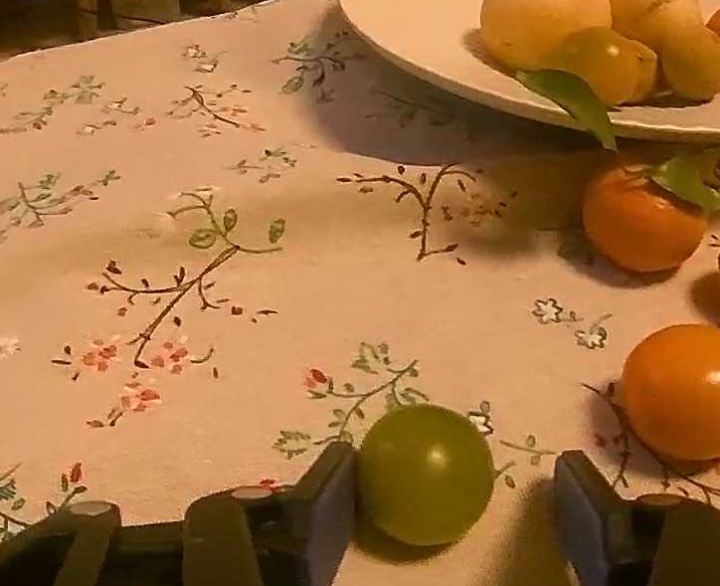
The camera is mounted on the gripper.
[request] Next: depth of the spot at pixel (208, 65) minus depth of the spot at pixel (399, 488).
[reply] 17.2 cm
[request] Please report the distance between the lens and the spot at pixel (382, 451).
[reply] 14.4 cm
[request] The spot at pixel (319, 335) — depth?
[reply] 20.1 cm
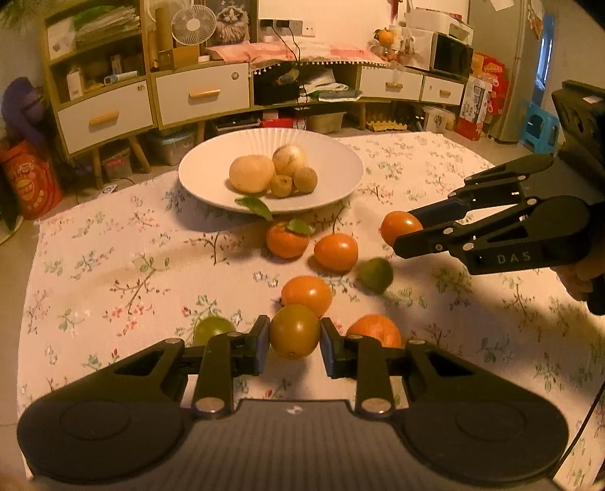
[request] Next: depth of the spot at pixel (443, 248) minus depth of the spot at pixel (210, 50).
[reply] -71.5 cm
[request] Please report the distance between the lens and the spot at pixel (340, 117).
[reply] 129.0 cm
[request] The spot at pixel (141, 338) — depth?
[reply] 18.3 cm
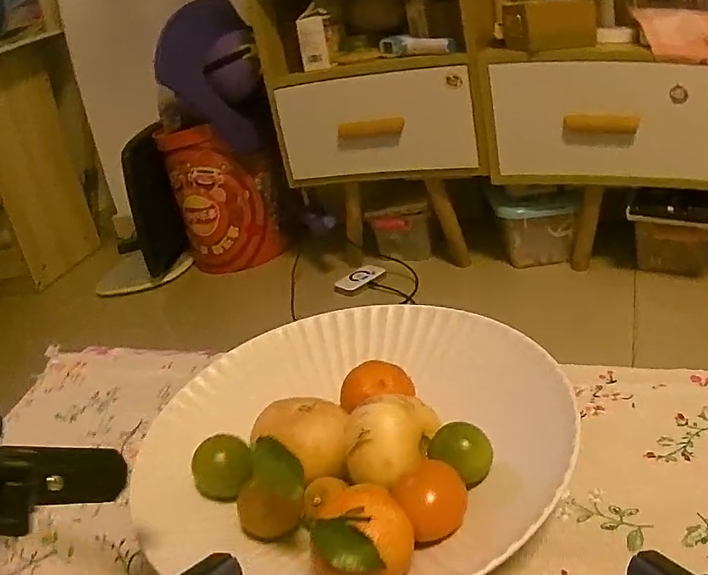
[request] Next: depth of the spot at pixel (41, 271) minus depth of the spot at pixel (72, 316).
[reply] 23.7 cm
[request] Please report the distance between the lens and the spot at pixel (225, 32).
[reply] 123.3 cm
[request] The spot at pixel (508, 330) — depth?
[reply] 32.6 cm
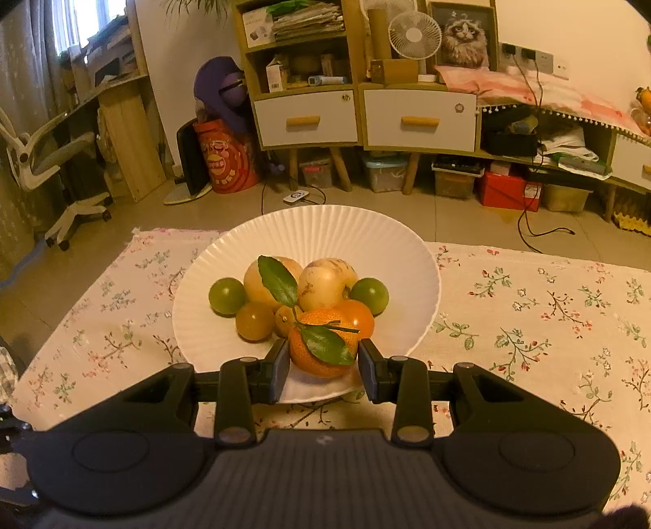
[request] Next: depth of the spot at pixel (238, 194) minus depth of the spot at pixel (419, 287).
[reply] 103.8 cm
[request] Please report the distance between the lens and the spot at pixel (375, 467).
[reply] 4.4 cm
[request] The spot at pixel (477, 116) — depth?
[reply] 76.0 cm
